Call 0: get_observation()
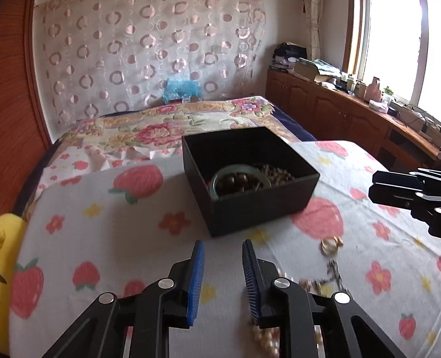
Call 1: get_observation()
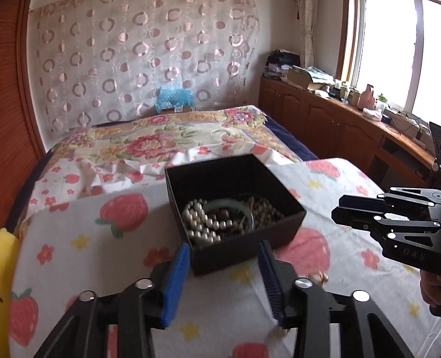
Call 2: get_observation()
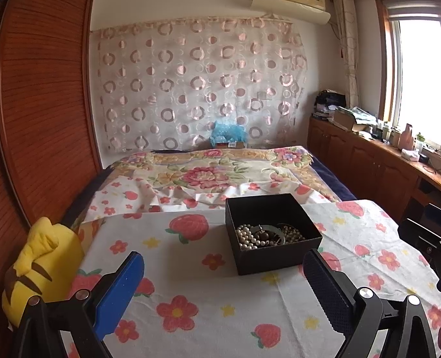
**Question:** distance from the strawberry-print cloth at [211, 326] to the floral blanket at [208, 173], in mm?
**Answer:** 1041

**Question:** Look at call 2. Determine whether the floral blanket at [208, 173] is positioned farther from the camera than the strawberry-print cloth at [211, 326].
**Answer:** Yes.

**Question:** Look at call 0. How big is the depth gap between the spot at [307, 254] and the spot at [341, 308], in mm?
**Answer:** 134

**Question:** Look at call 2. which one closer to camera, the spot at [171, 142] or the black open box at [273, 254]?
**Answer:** black open box at [273, 254]

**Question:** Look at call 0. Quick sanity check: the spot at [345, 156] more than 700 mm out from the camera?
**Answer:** No.

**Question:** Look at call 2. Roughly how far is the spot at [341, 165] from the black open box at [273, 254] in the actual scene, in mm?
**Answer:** 1782

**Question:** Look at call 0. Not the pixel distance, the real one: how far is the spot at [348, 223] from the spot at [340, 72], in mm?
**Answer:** 1868

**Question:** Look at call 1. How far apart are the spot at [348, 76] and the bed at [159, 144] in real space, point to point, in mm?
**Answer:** 1863

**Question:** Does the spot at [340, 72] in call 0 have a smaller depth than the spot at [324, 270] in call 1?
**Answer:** No.

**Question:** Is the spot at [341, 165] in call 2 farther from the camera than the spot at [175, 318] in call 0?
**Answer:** Yes.

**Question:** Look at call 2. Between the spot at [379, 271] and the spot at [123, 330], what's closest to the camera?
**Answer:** spot at [123, 330]

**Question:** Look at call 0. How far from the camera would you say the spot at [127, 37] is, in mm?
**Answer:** 1355

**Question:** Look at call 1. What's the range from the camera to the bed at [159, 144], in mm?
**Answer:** 1014

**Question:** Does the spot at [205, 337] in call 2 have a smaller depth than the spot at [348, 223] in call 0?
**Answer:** Yes.

